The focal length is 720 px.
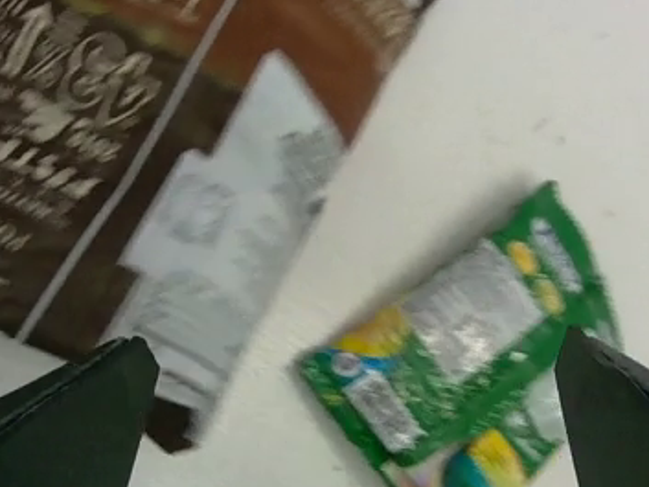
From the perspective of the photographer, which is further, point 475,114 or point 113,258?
point 475,114

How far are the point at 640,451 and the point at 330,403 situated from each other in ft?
0.775

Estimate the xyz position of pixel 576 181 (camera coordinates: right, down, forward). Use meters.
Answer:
(0.148, -0.037, 0.410)

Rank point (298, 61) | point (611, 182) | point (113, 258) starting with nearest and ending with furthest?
1. point (113, 258)
2. point (298, 61)
3. point (611, 182)

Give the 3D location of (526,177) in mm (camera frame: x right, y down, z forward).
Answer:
(114, -37, 396)

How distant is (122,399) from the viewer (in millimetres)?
138

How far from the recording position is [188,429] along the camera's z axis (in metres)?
0.239

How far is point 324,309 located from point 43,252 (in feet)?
0.454

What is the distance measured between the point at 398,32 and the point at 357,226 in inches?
3.67

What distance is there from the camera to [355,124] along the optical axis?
314 mm

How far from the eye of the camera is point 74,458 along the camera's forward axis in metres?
0.118

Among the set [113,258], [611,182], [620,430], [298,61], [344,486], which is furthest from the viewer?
[611,182]

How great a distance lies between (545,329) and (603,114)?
0.156 m

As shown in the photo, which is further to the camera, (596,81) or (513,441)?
(596,81)

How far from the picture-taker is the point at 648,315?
0.425m

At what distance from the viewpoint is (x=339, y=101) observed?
30.6 cm

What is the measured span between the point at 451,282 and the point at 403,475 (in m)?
0.094

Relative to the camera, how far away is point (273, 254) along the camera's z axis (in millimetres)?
265

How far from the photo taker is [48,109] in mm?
258

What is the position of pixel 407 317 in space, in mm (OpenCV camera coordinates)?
(39, 35, 336)

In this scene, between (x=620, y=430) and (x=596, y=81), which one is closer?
(x=620, y=430)

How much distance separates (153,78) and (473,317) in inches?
7.00

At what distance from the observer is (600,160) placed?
41.9 centimetres
